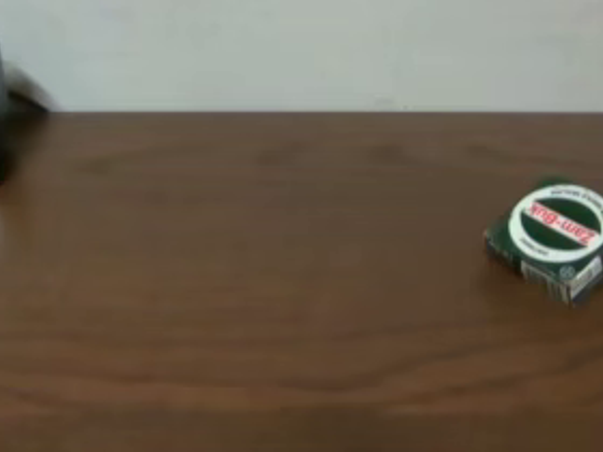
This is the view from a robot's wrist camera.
Q: Next: point (272, 117) or point (595, 248), which is closer to the camera? Tell me briefly.
A: Point (595, 248), I think.
Q: Point (85, 117) and point (524, 341): which is further from the camera? Tell me briefly.
A: Point (85, 117), it's more distant.
Q: More than 9.5 inches between the camera and point (22, 158)?
A: yes
Q: Quick sanity check: point (373, 108) more than 30 inches out from the camera?
A: no
